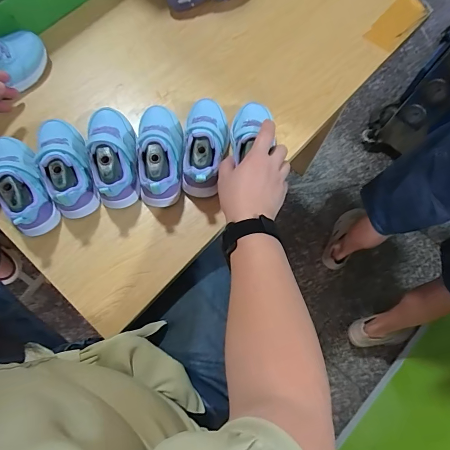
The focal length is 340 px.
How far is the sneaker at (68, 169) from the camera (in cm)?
49.1
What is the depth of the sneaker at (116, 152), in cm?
49.4
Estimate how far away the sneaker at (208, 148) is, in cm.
51.4
